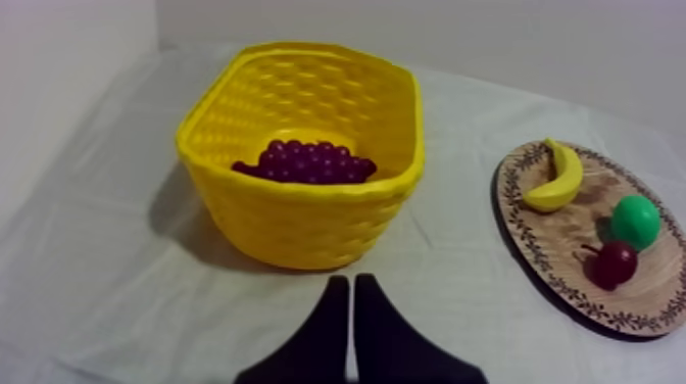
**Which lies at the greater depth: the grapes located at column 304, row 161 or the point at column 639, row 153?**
point at column 639, row 153

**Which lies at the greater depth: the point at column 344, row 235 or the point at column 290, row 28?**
point at column 290, row 28

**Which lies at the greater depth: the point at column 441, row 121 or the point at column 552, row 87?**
point at column 552, row 87

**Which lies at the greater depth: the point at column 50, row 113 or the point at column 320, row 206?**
point at column 50, row 113

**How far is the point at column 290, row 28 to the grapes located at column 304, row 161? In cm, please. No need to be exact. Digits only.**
39

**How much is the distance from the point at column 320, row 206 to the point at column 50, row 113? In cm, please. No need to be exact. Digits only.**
41

